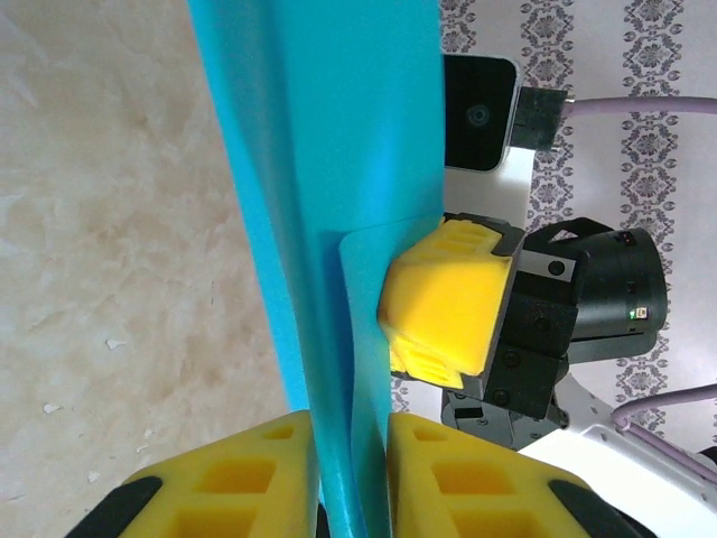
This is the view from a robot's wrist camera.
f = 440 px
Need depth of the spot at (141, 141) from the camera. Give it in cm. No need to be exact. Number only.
31
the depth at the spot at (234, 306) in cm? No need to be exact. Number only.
42
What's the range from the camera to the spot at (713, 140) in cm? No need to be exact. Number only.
57
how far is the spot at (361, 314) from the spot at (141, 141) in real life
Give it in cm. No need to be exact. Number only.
28
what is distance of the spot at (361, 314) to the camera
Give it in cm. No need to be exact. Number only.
9
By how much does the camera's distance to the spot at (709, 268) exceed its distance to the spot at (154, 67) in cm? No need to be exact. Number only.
27
